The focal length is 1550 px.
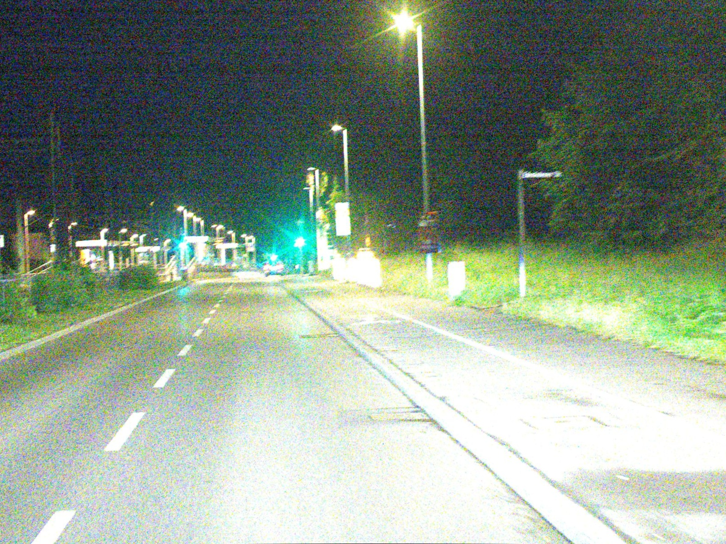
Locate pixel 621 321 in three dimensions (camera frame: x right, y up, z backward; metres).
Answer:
(3.73, -0.71, -22.43)

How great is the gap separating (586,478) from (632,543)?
6.83 feet

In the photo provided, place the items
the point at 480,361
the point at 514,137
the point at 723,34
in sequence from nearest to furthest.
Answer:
the point at 480,361
the point at 723,34
the point at 514,137

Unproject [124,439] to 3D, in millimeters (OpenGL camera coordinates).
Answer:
(-2124, -1484, -13876)

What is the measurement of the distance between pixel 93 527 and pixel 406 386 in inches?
362

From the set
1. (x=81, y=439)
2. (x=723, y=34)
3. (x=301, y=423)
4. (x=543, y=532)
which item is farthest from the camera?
(x=723, y=34)

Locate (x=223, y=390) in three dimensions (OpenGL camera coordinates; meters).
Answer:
(-1.70, -1.43, -18.95)

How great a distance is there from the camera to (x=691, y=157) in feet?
127

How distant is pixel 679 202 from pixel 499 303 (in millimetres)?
6345

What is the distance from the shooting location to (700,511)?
8.53 metres

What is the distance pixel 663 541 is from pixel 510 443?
424 centimetres

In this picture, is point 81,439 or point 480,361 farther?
point 480,361

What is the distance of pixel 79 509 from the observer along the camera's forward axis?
988 cm

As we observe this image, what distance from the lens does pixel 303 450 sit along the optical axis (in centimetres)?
1275

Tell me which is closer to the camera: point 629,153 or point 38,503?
point 38,503

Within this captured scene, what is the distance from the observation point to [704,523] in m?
8.17

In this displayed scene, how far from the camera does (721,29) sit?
37777 millimetres

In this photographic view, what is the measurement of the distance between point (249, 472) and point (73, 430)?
381cm

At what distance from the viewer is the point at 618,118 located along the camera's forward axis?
136 feet

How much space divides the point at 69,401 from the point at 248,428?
3837 millimetres

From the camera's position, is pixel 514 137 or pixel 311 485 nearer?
pixel 311 485

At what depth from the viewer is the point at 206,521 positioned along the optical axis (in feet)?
30.7

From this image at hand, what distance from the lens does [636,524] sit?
8379mm
